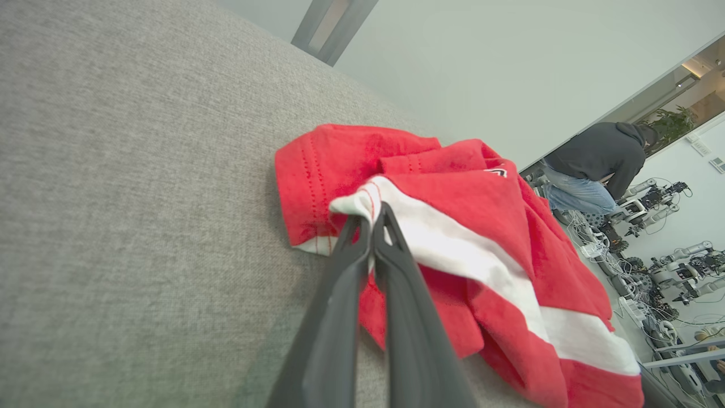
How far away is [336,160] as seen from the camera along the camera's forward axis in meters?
0.124

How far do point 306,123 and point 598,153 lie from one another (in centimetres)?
232.6

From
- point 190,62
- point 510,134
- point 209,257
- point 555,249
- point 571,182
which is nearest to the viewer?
point 209,257

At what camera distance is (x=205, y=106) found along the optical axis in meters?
0.134

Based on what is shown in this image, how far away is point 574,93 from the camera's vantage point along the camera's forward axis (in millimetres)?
830

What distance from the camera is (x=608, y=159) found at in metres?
1.812

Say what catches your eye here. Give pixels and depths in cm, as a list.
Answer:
- person (600, 159): 181.6 cm

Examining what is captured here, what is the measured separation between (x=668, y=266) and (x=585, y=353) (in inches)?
151.87

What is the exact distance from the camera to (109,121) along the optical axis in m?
0.101

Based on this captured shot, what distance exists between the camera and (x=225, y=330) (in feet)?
0.286

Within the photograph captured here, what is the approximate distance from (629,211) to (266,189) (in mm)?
4085

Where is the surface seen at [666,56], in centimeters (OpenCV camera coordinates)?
(93.1, -42.2, 78.2)

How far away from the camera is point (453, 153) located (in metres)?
0.152

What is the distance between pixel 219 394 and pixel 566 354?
20.0 cm

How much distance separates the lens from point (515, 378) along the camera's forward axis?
14.4 centimetres

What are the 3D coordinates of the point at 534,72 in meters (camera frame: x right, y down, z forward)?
(0.463, -0.329, 0.725)

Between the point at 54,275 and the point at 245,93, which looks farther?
the point at 245,93

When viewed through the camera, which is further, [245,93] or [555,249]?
[555,249]
